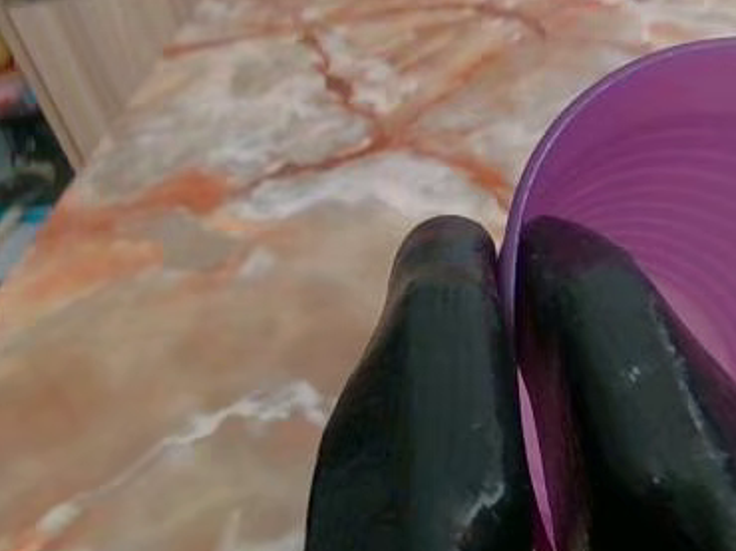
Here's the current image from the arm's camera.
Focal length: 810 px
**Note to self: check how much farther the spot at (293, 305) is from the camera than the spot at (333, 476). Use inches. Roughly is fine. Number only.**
12

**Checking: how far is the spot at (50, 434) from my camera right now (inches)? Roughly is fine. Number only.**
13

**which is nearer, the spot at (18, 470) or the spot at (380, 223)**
spot at (18, 470)

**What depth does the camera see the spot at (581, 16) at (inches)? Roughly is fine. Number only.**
20

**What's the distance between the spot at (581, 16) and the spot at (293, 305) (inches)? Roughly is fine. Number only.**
12

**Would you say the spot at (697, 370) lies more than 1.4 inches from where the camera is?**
yes

